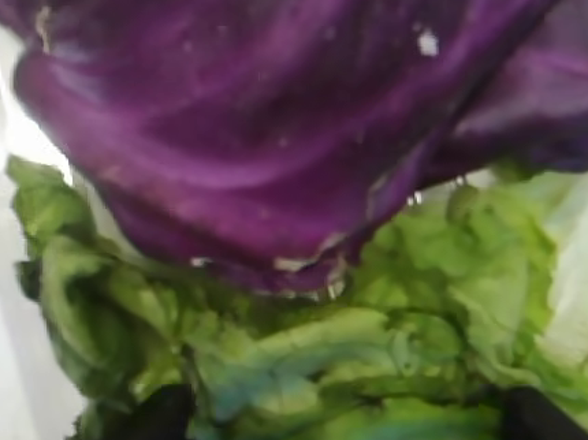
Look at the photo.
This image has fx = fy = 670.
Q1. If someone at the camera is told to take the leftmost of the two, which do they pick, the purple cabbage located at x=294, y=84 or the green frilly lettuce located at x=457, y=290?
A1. the purple cabbage

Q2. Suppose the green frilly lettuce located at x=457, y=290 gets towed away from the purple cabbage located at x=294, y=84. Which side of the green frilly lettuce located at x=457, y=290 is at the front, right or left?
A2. right

